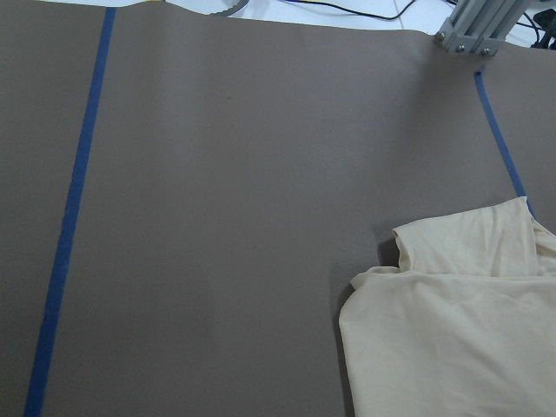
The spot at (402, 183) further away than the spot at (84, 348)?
Yes
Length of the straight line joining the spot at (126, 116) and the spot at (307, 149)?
Best guess: 16.2 centimeters.
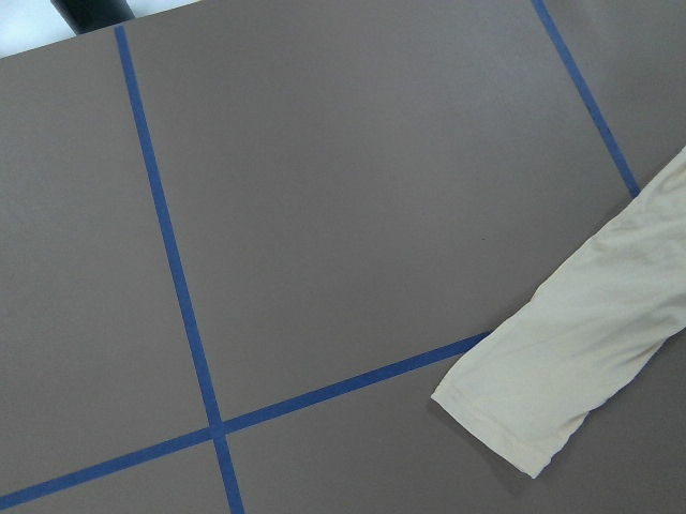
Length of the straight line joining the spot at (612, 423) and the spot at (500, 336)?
Best guess: 11.0 centimeters.
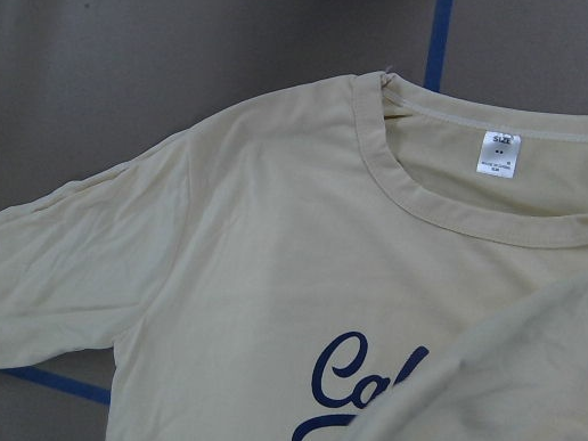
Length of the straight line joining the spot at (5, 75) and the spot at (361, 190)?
Best guess: 31.5 centimeters.
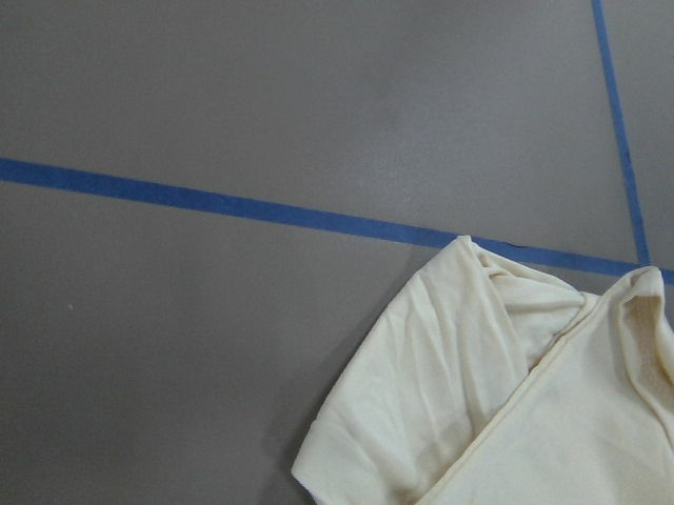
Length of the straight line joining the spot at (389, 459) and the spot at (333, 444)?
Best guess: 2.6 centimeters.
